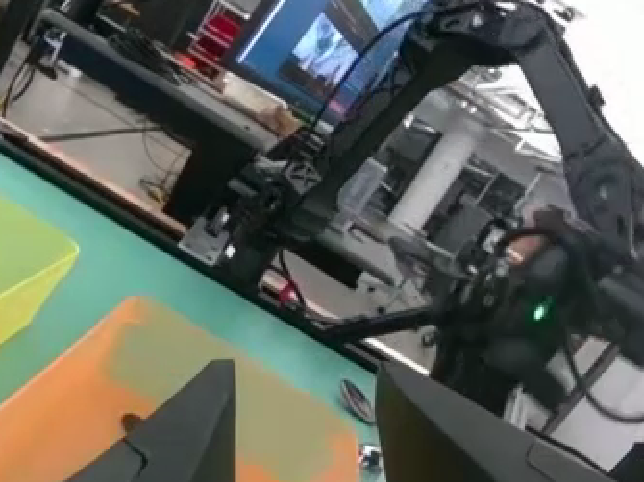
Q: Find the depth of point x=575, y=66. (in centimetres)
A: 60.1 centimeters.
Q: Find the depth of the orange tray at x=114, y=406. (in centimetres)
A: 41.4 centimeters.
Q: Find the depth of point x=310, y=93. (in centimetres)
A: 117.6 centimeters.
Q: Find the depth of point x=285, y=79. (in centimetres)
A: 109.3 centimeters.
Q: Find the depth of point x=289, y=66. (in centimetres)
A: 108.1 centimeters.
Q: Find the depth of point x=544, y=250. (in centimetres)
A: 54.3 centimeters.
